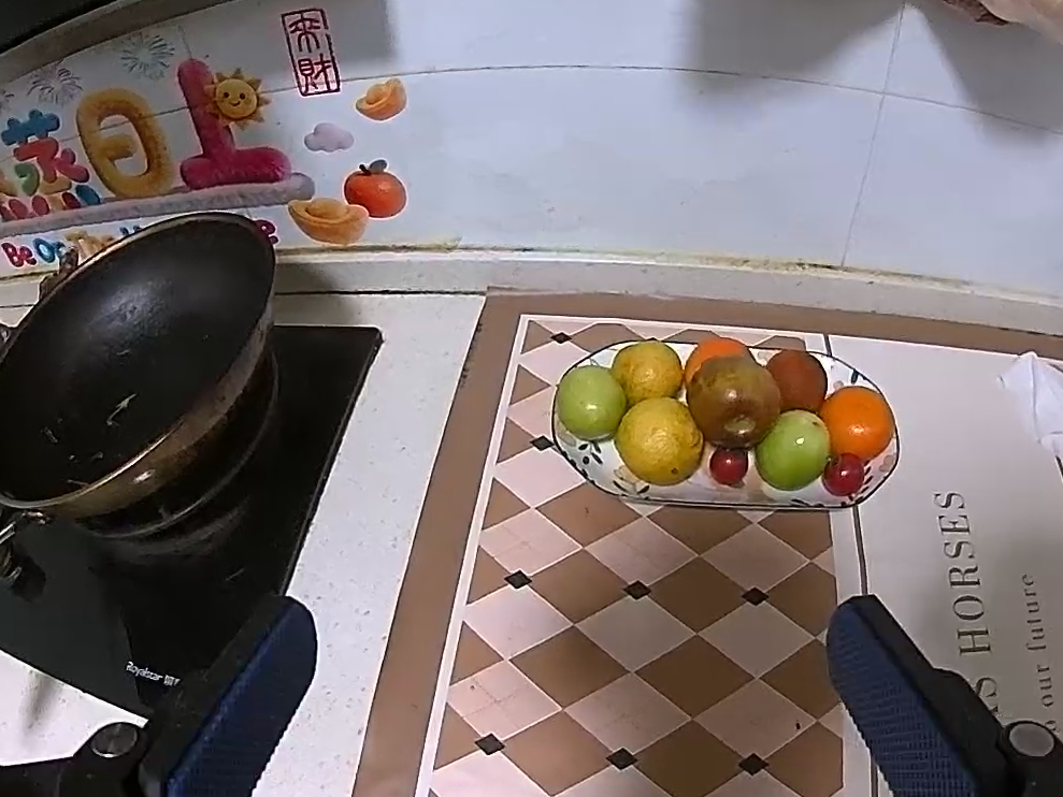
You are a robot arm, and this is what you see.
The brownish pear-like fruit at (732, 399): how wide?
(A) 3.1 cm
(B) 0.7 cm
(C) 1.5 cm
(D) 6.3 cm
D
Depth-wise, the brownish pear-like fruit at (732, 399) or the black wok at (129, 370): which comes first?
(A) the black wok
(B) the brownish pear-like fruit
B
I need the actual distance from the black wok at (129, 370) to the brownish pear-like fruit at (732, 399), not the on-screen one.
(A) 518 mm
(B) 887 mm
A
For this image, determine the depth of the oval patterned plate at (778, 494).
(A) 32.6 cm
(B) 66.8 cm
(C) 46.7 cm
C
